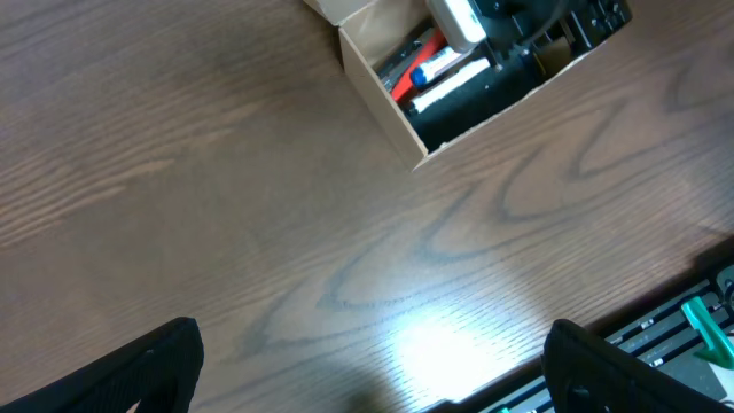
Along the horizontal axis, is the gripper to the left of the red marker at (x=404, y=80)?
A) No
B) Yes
B
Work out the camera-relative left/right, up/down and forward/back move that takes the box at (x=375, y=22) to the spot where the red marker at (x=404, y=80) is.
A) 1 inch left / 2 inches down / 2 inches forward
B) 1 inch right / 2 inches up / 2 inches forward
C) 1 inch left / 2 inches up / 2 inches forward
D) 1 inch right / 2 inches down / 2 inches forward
D
